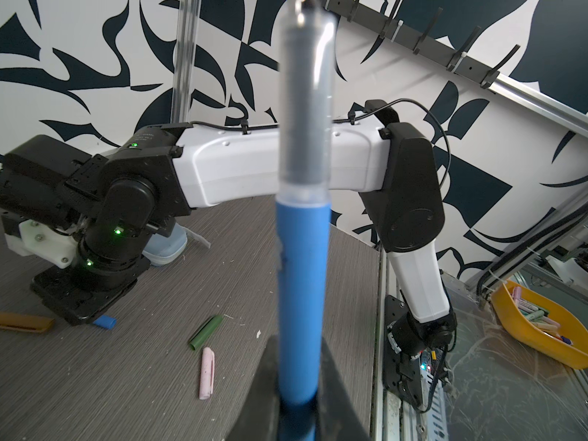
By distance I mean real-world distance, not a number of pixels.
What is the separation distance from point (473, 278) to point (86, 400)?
2.935ft

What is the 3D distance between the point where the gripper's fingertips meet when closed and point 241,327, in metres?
0.35

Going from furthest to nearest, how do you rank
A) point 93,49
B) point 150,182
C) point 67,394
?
point 93,49
point 67,394
point 150,182

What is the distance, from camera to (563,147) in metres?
0.53

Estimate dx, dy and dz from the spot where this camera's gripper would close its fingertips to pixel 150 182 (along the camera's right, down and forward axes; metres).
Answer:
(-0.116, -0.077, 0.103)

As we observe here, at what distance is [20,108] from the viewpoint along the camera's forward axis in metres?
0.42

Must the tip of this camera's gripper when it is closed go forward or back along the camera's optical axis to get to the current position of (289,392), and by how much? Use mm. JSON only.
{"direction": "back", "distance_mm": 35}

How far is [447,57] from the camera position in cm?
48.7

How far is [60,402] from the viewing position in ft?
0.92

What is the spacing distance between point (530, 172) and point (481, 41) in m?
0.30

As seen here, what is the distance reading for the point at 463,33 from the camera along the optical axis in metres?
0.48

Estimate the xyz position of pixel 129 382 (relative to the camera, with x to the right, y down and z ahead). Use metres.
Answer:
(-0.205, 0.188, 0.313)

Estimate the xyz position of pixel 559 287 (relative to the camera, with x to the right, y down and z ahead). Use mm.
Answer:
(1053, 250, 981)

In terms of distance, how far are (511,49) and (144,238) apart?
69.7 centimetres

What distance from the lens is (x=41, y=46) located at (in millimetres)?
408

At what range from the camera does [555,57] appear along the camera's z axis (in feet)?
1.49

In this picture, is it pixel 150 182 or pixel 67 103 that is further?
pixel 67 103

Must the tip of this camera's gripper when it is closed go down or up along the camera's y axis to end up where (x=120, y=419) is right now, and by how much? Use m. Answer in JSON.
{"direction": "down", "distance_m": 0.164}

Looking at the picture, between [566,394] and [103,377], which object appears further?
[566,394]

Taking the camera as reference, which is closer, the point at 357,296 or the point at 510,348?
the point at 357,296

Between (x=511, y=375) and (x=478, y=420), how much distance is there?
192mm

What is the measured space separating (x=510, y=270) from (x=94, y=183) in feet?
2.95

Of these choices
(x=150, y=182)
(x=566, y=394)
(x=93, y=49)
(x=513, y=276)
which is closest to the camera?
(x=150, y=182)

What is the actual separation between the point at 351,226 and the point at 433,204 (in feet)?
1.74

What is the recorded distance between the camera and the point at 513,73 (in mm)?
482

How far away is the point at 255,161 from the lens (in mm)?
208

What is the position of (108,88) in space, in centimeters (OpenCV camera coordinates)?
(-41.8, -28.0, 54.3)
